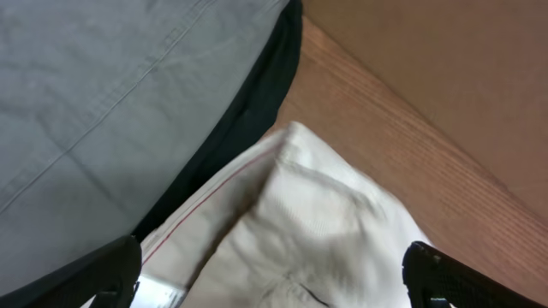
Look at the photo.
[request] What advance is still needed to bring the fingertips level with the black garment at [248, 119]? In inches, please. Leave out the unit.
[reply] 6
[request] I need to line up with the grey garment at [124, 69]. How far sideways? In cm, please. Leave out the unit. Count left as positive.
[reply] 12
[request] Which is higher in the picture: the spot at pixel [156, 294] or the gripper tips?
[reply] the gripper tips
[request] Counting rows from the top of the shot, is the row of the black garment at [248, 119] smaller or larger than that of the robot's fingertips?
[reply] smaller
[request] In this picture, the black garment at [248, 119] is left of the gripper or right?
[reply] left
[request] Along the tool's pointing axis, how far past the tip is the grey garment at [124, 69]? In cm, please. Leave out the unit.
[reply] 15
